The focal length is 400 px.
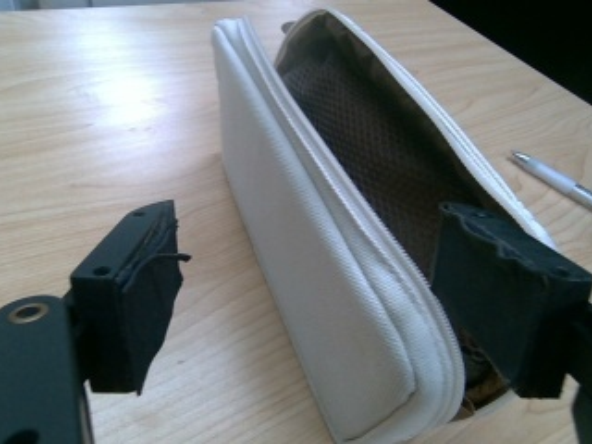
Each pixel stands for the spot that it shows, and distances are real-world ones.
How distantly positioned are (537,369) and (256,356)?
0.460 feet

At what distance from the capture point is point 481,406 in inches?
6.00

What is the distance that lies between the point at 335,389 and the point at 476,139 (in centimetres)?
29.2

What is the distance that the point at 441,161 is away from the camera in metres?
0.17

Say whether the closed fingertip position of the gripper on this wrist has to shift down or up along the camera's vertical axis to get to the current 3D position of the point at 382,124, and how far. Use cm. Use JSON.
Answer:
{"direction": "up", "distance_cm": 5.2}

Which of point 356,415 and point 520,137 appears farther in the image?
point 520,137

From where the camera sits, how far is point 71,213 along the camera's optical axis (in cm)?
22.3

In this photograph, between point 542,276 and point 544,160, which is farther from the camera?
point 544,160

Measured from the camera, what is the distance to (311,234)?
13.4cm

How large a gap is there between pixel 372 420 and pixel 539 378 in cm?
6.7

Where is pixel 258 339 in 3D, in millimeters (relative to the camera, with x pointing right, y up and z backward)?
(-19, -59, -201)

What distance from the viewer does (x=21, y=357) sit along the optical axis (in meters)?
0.06

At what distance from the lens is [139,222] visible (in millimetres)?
87

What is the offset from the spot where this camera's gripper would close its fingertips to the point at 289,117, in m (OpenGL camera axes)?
(-0.004, 0.047, -0.038)

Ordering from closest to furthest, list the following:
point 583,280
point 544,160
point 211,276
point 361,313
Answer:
1. point 583,280
2. point 361,313
3. point 211,276
4. point 544,160

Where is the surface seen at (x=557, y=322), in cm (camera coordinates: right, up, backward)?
(4.6, -1.8, -7.4)

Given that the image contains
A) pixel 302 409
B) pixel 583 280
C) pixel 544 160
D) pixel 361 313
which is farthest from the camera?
pixel 544 160

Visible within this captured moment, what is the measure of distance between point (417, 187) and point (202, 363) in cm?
12.7

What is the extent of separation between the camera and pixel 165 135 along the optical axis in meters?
0.28

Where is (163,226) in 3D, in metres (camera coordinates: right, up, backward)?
(-0.031, -0.001, -0.090)

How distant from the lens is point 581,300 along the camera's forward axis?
72mm

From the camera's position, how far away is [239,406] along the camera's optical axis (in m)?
0.18

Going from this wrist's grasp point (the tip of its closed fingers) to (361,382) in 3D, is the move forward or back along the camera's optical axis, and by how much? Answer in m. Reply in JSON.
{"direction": "forward", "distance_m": 0.019}

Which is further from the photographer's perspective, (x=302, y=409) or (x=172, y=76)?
(x=172, y=76)

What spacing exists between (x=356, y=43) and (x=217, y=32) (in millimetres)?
68

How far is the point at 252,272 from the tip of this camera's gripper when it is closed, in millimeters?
117
